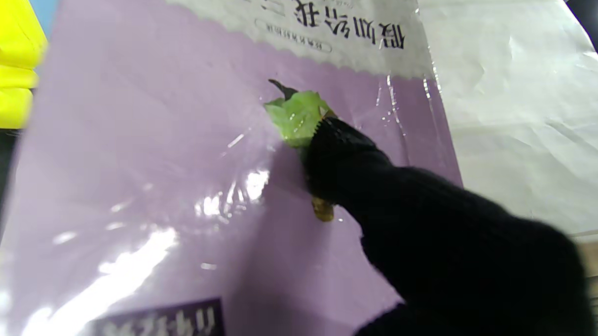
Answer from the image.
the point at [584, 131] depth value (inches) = 21.5
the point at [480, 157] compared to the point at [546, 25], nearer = point at [480, 157]
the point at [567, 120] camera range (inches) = 21.9
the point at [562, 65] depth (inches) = 24.3
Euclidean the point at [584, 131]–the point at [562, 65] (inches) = 7.0
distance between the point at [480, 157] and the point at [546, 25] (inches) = 17.3
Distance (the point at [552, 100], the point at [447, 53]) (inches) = 9.4
